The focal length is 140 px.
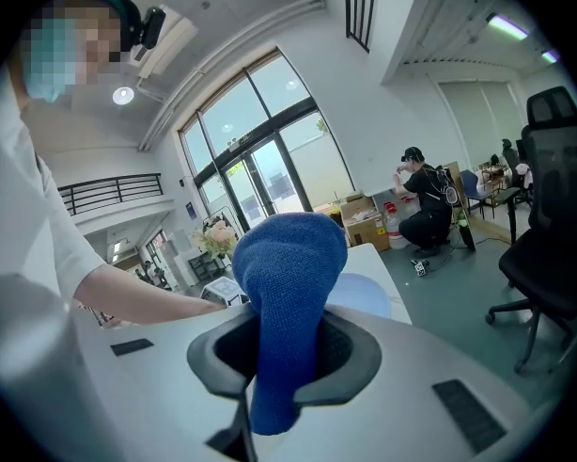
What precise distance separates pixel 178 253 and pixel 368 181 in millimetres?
5080

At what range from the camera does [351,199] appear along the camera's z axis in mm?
1974

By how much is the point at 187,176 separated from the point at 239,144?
175.4 cm

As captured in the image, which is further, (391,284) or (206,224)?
(206,224)

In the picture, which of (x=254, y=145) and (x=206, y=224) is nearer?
(x=254, y=145)

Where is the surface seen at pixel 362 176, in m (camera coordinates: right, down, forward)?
(1.185, -0.872, 2.053)

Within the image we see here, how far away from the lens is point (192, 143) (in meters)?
3.13

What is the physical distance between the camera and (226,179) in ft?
10.20

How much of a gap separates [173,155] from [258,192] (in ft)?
9.44

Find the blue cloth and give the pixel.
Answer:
(288,265)

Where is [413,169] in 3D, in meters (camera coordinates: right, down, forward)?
(1.339, -0.652, 1.170)

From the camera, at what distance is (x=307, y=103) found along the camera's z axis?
83.38 inches

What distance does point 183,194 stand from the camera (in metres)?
3.28

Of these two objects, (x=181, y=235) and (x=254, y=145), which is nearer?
(x=254, y=145)

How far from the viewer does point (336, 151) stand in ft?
7.57

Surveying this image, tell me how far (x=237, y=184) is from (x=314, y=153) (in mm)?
1822

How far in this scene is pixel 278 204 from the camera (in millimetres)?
2958

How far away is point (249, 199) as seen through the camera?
10.161 feet
